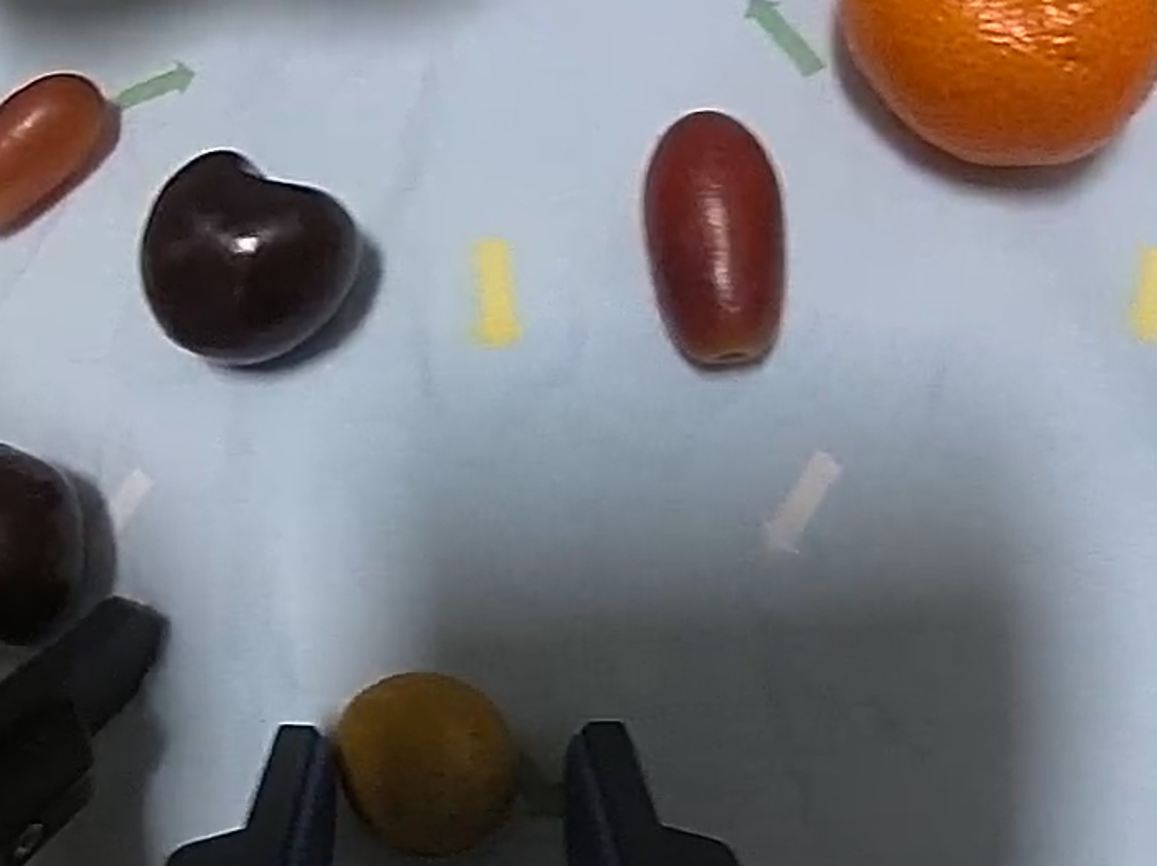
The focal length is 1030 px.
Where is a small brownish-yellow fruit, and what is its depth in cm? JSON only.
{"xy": [428, 756], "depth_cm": 11.8}
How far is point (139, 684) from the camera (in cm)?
14.1
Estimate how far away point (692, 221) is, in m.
0.125
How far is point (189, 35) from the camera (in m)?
0.160
